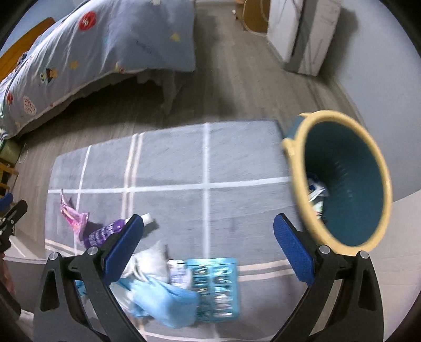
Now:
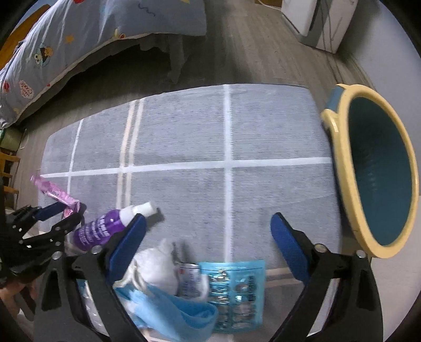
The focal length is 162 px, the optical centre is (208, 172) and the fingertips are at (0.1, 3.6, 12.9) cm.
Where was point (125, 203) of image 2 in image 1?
[128, 215]
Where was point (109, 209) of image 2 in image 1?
[116, 219]
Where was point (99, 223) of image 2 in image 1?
[107, 229]
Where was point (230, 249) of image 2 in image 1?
[208, 249]
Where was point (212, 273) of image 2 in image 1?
[195, 268]
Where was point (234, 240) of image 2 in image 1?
[211, 242]
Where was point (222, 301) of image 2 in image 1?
[204, 291]
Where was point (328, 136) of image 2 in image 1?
[286, 160]
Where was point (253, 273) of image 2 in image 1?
[228, 268]
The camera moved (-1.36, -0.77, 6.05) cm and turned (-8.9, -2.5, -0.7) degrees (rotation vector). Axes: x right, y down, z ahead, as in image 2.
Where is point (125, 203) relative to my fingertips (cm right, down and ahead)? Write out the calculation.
Same point in image 1: (128, 215)
Lens distortion: too large to triangulate
Estimated depth ≈ 17.3 cm
Right of the camera ≈ -9.9 cm
Down from the camera ≈ 3.7 cm
From the fingertips = (right, down, depth) − fingertips = (-9.9, 3.7, 17.3) − (0.1, 3.6, 12.9) = (-10.0, 0.1, 4.4) cm
Between the fingers? no
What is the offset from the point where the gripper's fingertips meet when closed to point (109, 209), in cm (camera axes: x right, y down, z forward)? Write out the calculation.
Same point in image 1: (116, 219)
Lens distortion: too large to triangulate
Estimated depth ≈ 17.4 cm
Right of the camera ≈ -12.5 cm
Down from the camera ≈ 4.8 cm
From the fingertips = (right, down, depth) − fingertips = (-12.5, 4.8, 17.4) − (0.1, 3.6, 12.9) = (-12.6, 1.2, 4.5) cm
Between the fingers? no
